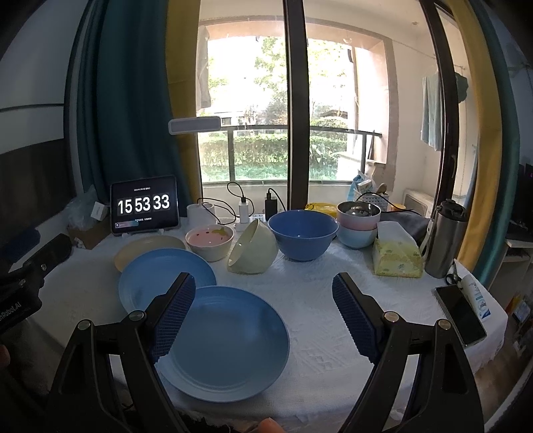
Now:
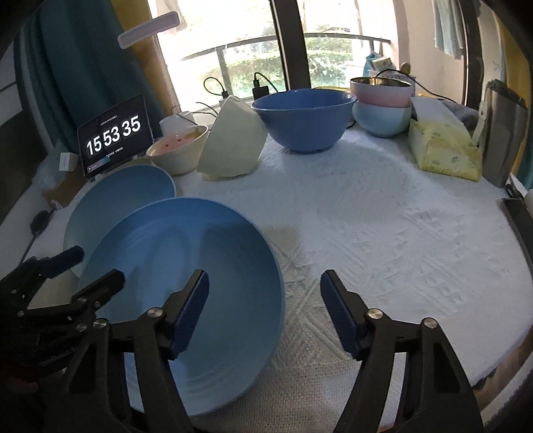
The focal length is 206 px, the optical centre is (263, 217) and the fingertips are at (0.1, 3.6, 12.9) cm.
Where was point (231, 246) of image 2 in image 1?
[257, 318]
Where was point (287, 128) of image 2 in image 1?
[291, 246]
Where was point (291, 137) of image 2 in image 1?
[292, 252]
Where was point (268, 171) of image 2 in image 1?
[274, 272]
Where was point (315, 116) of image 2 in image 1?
[310, 243]
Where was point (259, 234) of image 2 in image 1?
[275, 312]
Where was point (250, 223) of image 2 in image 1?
[271, 307]
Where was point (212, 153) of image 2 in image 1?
[245, 260]
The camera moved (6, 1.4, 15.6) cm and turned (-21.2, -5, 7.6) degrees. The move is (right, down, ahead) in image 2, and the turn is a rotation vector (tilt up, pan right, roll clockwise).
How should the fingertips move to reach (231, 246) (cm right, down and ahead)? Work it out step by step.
In image 1: (257, 318)
Lens distortion: small
Without the rotation = (257, 318) rotated by (21.2, 5, -7.6) degrees = (282, 234)
Parallax in x = 282 - 231 = 51 px
Pixels from centre = 282 - 263 = 19 px
Depth = (focal length × move right - pixels from centre × move ahead) / parallax = (206 × 6 - 19 × 15.6) / 51 = (1236 - 296.4) / 51 = 939.6 / 51 = 18.4 cm
Right of the camera = (x - centre x) × depth / focal length = (231 - 263) × 18.4 / 206 = -2.9 cm
Down from the camera = (y - centre y) × depth / focal length = (246 - 217) × 18.4 / 206 = 2.6 cm
From the fingertips = (right, down, depth) - fingertips = (-2.9, 2.6, 18.4) - (0.1, 3.6, 12.9) = (-3.0, -1.0, 5.5) cm
Between the fingers? no
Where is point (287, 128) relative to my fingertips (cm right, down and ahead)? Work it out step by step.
In image 1: (291, 246)
Lens distortion: too large to triangulate
Estimated depth ≈ 25.4 cm
Right of the camera ≈ 3.2 cm
Down from the camera ≈ -11.9 cm
From the fingertips = (right, down, depth) - fingertips = (3.2, -11.9, 25.4) - (0.1, 3.6, 12.9) = (3.1, -15.5, 12.5) cm
Between the fingers? no
